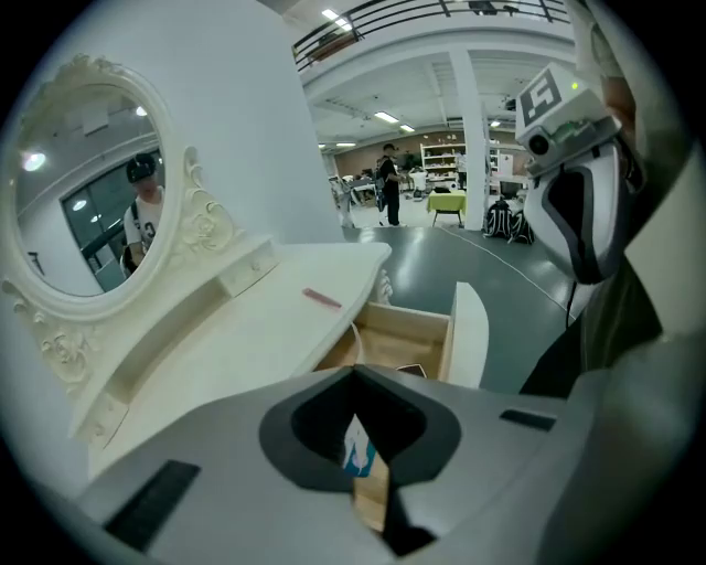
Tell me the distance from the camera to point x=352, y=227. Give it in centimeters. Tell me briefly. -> Close to 351.1 cm.
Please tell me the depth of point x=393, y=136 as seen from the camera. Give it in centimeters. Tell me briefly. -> Estimated at 413.7 cm.
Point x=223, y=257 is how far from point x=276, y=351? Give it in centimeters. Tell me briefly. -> Somewhere around 34.1 cm.
